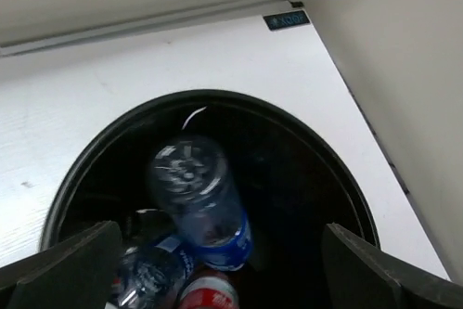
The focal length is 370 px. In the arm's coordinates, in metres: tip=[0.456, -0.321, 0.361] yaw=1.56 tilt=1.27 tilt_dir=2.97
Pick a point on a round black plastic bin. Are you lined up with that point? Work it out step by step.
Round black plastic bin: at (296, 186)
Going straight down, the gripper lands at: (128, 278)
Offset right in the image ≈ 0.125 m
Offset up in the image ≈ 0.078 m
Image right, in the arm's axes = (cos(yaw), sin(yaw)) = (cos(1.56), sin(1.56)) = (0.011, 1.000)
Image up, in the arm's axes = (-sin(yaw), cos(yaw)) = (-1.000, 0.011)
Move = offset right * image right + offset up * image up = 0.125 * (0.011, 1.000) + 0.078 * (-1.000, 0.011) = (-0.077, 0.126) m
New position = tip + move = (0.456, -0.321) + (-0.077, 0.126) = (0.379, -0.195) m
Distance to move = sqrt((-0.077)^2 + 0.126^2) = 0.148 m
Lined up (within 0.02 m)? 0.148 >= 0.02, so no
